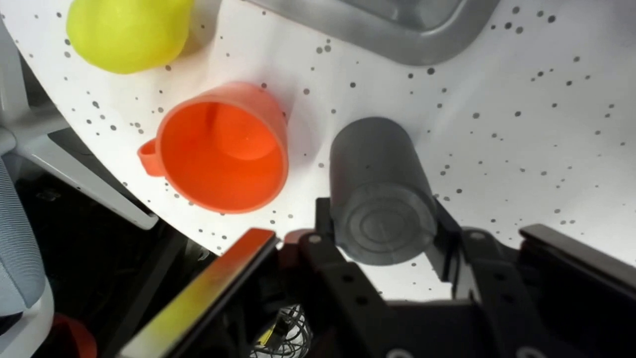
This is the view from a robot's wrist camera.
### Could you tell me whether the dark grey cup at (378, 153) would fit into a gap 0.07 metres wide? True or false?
true

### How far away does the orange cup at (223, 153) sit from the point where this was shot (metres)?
~0.195 metres

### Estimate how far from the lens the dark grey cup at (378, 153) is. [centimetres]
~15.5 centimetres

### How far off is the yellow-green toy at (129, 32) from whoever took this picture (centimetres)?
~13.9 centimetres

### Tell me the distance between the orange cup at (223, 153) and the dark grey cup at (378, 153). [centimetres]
~8.6 centimetres

